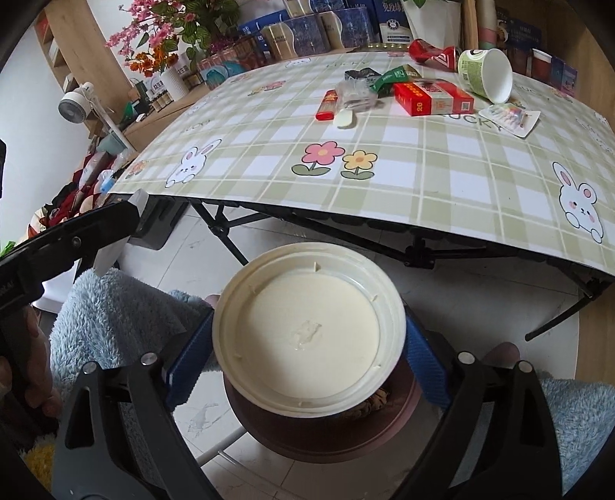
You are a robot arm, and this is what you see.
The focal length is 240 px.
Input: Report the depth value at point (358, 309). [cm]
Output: about 11.5 cm
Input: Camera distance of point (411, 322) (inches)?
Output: about 3.8 in
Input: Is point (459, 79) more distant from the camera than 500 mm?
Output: no
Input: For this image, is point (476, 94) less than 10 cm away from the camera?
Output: no
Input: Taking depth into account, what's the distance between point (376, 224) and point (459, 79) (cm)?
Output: about 36.9 cm
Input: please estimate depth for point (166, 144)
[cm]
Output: about 40.0 cm
